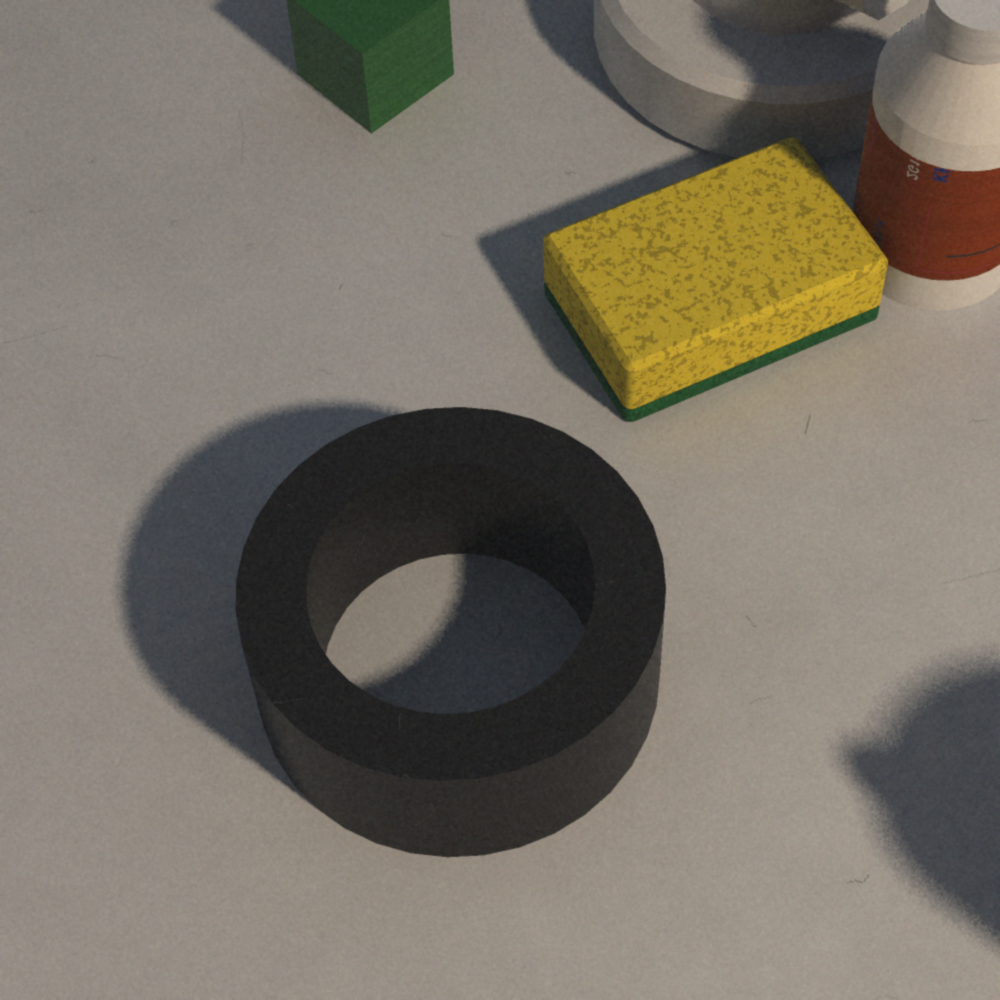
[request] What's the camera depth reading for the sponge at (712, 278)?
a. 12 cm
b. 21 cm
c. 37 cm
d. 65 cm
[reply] d. 65 cm
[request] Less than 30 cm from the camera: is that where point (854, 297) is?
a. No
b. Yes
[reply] a. No
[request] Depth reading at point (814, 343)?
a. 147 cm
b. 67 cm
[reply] b. 67 cm
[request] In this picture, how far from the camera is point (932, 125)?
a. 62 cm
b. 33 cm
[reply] a. 62 cm
